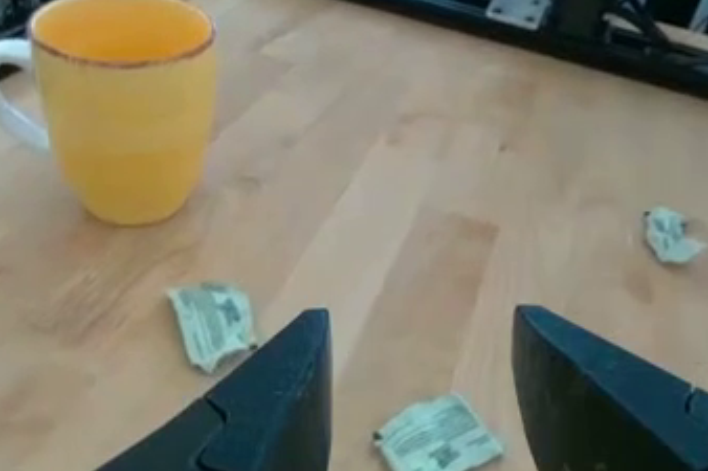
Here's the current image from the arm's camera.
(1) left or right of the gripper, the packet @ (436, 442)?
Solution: right
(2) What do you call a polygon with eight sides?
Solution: A polygon with eight sides is called an octagon.
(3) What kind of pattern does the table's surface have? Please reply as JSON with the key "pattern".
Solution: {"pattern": "wood grain"}
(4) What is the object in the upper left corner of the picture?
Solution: A yellow mug
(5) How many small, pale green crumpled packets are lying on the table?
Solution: There are three pale green packets on the table.
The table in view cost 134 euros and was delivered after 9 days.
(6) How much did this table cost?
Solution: 134 euros
